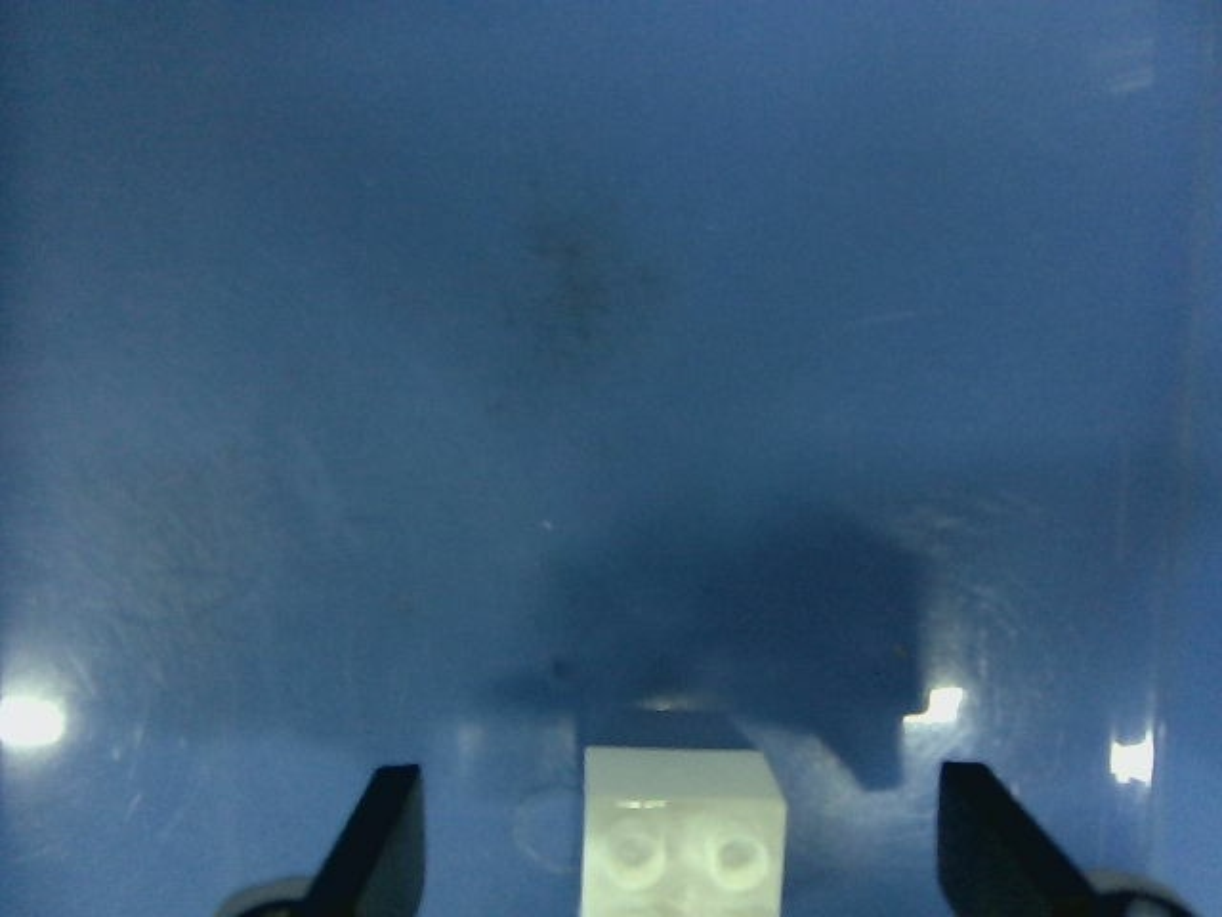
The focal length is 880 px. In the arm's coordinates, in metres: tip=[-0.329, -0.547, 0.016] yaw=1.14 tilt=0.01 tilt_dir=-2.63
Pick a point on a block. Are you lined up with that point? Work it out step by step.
Block: pixel (684, 822)
Spot straight below the gripper: (682, 768)
Gap right in the picture ≈ -0.001 m
Gap up in the picture ≈ -0.008 m
Picture right, in the arm's axes = (cos(yaw), sin(yaw)) = (cos(1.14), sin(1.14)) = (0.418, 0.909)
Picture up, in the arm's axes = (-sin(yaw), cos(yaw)) = (-0.909, 0.418)
Move = gap right × picture right + gap up × picture up = -0.001 × (0.418, 0.909) + (-0.008) × (-0.909, 0.418) = (0.007, -0.004) m
Target = tip + move = (-0.329, -0.547) + (0.007, -0.004) = (-0.322, -0.551) m
Distance to move = √(0.007² + (-0.004)²) = 0.008 m
Lined up (within 0.02 m)? 0.008 < 0.02, so yes
